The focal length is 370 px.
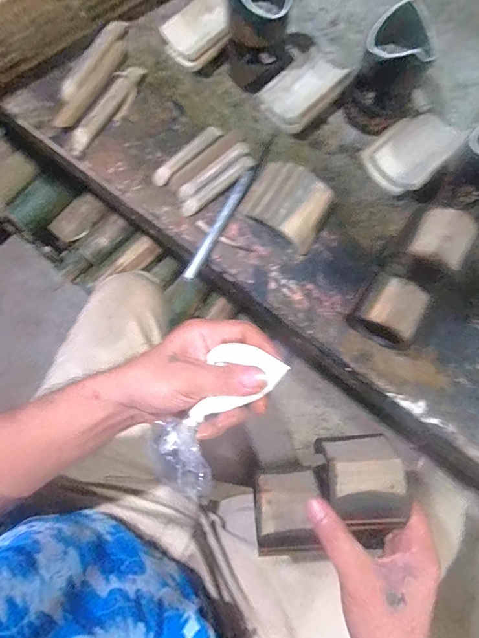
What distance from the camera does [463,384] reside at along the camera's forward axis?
1.444 feet

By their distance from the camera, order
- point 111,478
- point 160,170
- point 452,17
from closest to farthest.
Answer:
point 111,478
point 160,170
point 452,17

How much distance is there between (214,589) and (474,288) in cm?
47.1

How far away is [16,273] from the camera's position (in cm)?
102.9

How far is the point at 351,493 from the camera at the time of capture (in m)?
0.293

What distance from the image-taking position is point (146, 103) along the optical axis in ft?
1.708

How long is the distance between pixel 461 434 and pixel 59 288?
1.061m

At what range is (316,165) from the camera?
499 mm

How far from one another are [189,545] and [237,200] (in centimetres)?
42.1

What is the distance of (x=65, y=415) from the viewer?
29.9 centimetres

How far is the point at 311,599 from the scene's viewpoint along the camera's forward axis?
0.409 meters

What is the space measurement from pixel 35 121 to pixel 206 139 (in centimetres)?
25.6

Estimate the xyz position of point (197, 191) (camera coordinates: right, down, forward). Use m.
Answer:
(-0.056, -0.167, 0.480)

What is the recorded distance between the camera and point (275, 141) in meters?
0.513

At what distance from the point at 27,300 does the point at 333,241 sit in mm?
922

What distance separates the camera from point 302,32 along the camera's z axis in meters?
0.531

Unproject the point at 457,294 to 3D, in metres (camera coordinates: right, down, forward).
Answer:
(0.274, -0.031, 0.460)

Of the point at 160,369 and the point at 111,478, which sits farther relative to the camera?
the point at 111,478

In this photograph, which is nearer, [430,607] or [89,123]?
[430,607]

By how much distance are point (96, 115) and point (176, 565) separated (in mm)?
578

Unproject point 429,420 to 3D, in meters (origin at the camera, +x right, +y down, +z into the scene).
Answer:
(0.222, 0.119, 0.428)

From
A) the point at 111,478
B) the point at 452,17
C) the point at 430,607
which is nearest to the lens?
the point at 430,607

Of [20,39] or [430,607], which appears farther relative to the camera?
[20,39]
